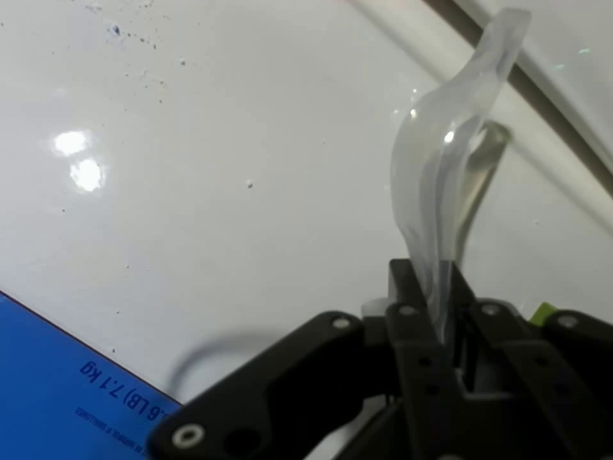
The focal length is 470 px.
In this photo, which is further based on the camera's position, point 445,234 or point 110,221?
point 110,221

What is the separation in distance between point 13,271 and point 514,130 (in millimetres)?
251

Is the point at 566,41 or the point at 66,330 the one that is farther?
the point at 66,330

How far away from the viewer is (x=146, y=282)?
0.769 feet

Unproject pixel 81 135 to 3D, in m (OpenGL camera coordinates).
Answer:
(-0.098, 0.041, -0.214)

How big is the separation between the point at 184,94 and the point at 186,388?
0.491ft

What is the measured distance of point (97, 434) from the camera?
0.697 ft

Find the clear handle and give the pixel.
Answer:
[434, 153]

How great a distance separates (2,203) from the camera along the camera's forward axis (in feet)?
0.764

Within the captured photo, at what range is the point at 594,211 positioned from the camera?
0.201 metres

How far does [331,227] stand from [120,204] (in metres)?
0.098

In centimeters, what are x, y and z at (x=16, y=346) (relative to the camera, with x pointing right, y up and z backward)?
(-13.4, -5.4, -22.7)

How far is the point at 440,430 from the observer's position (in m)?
0.074

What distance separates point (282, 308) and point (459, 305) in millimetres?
109

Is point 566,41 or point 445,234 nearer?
point 445,234

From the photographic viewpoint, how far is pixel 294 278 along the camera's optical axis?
22.1 cm

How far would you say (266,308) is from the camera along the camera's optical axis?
0.750 ft

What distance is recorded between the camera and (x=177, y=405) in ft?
0.817
